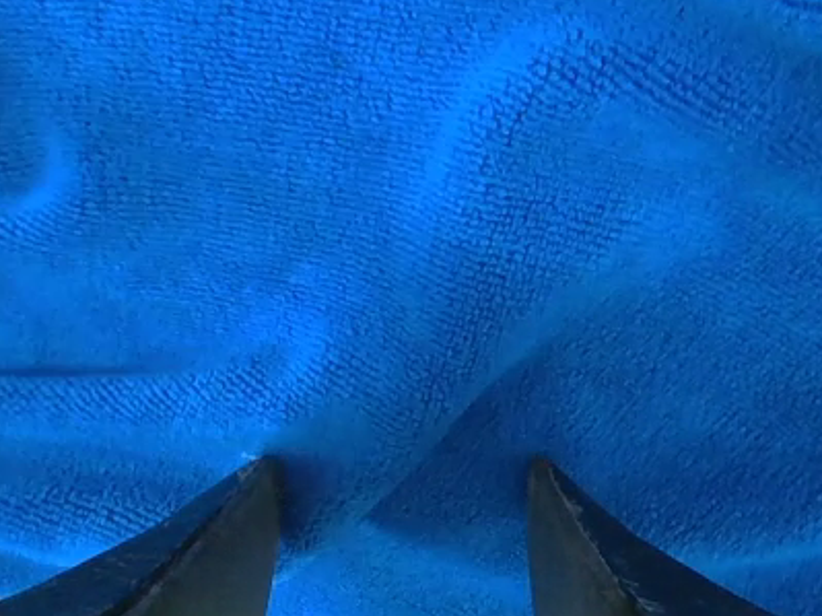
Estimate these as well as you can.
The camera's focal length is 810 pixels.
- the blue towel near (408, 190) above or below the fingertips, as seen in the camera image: Above.
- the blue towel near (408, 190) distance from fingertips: 54 mm.
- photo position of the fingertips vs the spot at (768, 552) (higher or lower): Higher.
